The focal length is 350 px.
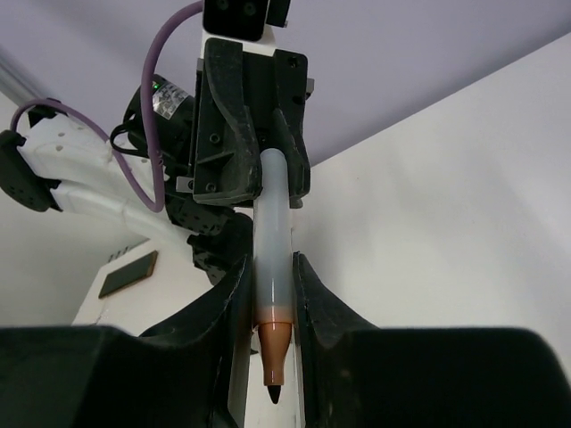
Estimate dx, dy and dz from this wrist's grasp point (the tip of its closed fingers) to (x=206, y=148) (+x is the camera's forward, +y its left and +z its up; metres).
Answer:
(0.055, 0.042, 0.059)

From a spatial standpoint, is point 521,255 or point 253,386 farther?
point 253,386

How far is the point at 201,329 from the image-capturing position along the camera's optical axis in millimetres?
74

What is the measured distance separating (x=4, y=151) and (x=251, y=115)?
0.337 metres

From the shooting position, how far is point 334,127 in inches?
26.77

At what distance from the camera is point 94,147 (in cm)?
37.7

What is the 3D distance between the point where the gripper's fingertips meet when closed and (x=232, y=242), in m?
0.285

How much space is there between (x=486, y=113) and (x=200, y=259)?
0.456m

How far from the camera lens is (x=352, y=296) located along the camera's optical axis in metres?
0.435

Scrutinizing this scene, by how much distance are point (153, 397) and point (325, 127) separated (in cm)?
67.4

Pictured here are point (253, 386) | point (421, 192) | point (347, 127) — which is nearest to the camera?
point (253, 386)

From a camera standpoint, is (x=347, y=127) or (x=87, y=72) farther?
(x=347, y=127)

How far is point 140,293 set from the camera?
73.8cm

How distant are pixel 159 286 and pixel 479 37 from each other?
73.3cm

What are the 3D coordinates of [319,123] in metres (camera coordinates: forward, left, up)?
(0.676, -0.062, 0.178)

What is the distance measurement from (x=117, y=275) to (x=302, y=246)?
0.526 metres

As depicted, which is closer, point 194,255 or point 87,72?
point 194,255

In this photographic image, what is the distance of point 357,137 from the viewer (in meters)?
0.694

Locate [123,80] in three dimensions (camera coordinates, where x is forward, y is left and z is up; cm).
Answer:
(57.2, 26.8, 22.2)

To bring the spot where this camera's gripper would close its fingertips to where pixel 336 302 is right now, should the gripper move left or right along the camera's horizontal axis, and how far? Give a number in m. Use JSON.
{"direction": "right", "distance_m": 0.018}

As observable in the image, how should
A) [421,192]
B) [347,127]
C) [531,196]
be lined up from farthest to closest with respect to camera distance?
[347,127]
[421,192]
[531,196]

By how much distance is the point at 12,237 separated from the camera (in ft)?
2.844

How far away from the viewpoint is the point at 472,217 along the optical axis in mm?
414

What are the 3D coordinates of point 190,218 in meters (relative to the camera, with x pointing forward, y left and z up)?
(0.376, 0.103, -0.002)

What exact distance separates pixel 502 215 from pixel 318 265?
0.237 meters

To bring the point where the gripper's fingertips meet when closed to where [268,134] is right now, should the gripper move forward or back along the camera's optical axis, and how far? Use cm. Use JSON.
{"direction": "forward", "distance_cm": 3.4}

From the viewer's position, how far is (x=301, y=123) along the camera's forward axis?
188 mm
